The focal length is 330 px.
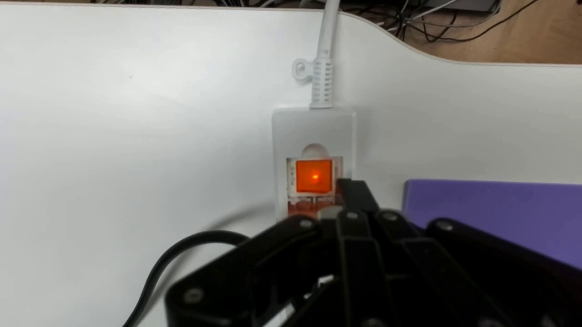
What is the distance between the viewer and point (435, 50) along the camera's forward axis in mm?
907

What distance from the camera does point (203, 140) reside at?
229 mm

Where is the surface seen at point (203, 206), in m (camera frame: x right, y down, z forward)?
(-0.064, 0.030, 0.240)

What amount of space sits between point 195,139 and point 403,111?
0.469 feet

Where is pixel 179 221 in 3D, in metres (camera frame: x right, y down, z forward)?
(-0.082, 0.041, 0.242)

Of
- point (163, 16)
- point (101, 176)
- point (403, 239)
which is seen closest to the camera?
point (403, 239)

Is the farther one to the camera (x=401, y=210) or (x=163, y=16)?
(x=401, y=210)

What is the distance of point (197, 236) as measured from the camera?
23.0cm

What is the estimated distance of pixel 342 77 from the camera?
220 mm

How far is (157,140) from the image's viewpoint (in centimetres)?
22.9

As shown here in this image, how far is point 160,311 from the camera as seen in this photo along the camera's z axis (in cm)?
7.8

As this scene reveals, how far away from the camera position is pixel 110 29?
21.2 cm

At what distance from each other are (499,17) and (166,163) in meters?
0.998

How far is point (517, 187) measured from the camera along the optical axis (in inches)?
9.34

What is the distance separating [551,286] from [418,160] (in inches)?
5.73

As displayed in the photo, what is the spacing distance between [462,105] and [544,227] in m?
0.113

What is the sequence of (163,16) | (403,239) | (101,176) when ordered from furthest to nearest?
(101,176)
(163,16)
(403,239)

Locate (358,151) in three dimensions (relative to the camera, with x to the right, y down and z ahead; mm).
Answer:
(46, -9, 231)

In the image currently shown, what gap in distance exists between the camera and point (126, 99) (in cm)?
22.2

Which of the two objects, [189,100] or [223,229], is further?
[223,229]

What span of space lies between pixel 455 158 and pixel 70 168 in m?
0.269

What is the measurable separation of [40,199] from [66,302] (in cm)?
8.3

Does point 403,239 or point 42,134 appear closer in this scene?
point 403,239
